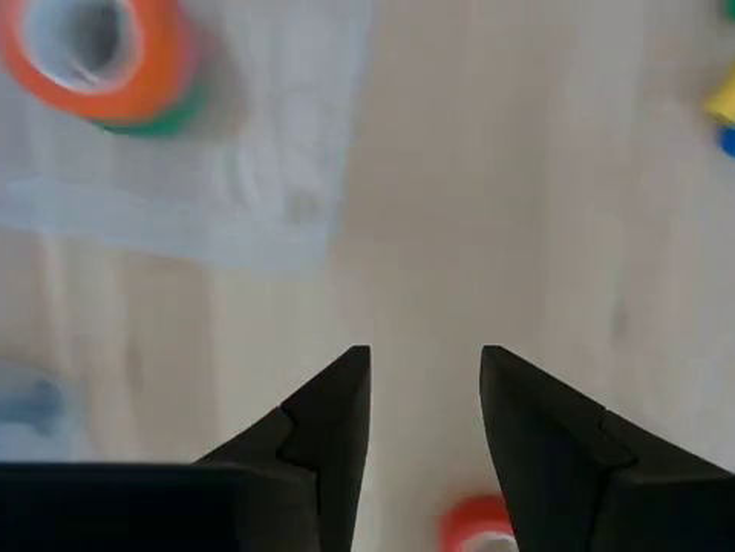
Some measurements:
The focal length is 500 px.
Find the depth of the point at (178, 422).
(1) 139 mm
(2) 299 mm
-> 2
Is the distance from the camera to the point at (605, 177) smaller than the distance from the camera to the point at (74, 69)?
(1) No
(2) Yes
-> 1
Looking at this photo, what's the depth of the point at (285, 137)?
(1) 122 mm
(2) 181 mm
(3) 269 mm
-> 3
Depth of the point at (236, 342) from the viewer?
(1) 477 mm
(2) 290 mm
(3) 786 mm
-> 2
